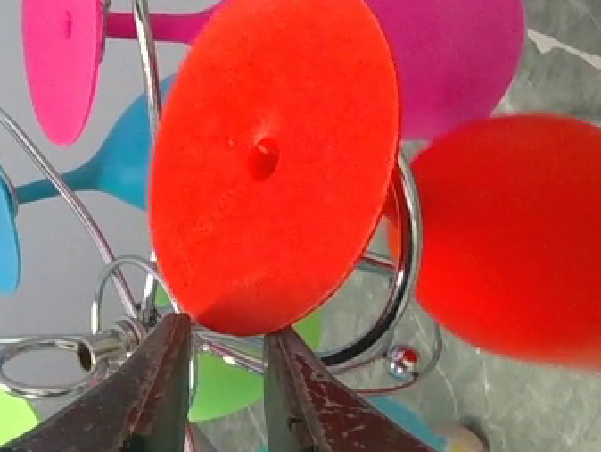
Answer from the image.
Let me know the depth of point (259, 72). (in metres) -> The depth is 0.146 metres.
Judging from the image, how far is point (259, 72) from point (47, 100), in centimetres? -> Just about 10.8 centimetres.
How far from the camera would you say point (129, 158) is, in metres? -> Approximately 0.300 metres.
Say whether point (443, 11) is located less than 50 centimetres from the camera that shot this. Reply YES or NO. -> YES
